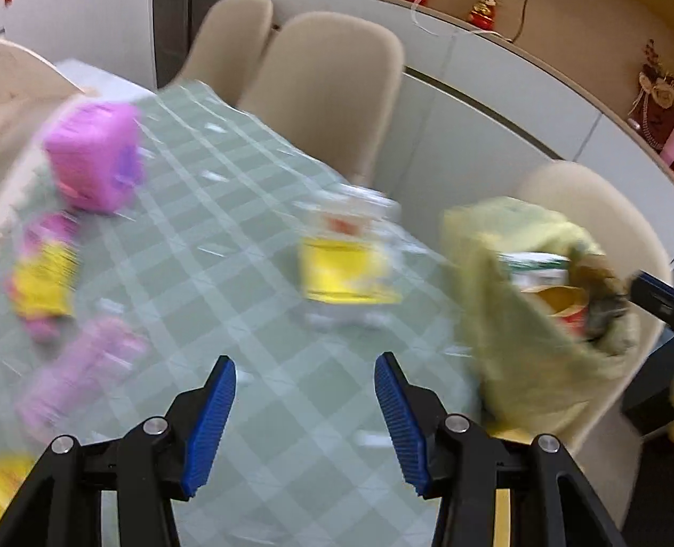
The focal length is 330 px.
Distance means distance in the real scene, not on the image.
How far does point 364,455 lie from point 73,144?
12.27 inches

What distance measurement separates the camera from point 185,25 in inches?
44.25

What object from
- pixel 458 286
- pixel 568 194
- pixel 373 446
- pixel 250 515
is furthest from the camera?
pixel 568 194

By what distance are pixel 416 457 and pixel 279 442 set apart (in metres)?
0.133

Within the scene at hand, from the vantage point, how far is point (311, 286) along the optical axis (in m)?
0.217

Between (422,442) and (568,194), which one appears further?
(568,194)

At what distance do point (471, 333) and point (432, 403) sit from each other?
181 millimetres

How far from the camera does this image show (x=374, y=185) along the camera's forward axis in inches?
43.22

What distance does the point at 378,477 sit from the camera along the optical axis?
17.4 cm

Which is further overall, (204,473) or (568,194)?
(568,194)

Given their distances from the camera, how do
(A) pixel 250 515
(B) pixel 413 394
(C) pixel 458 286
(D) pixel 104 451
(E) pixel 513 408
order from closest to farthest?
(D) pixel 104 451 < (B) pixel 413 394 < (A) pixel 250 515 < (E) pixel 513 408 < (C) pixel 458 286

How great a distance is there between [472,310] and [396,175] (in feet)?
2.781

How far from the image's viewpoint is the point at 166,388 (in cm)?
17.8

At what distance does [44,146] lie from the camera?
177 mm

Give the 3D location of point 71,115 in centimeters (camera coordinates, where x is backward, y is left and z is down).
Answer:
(-19.2, 22.9, -14.5)

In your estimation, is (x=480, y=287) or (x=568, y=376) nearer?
(x=568, y=376)

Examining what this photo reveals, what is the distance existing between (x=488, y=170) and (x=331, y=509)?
0.890 m

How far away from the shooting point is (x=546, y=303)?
0.859ft

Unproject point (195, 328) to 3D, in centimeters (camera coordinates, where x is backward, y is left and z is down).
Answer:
(-20.8, 9.7, 3.8)

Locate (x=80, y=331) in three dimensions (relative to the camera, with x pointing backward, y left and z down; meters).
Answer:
(-0.181, 0.184, 0.041)

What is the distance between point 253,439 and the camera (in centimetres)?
17.3

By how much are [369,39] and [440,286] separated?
682 millimetres

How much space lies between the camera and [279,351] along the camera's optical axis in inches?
8.37
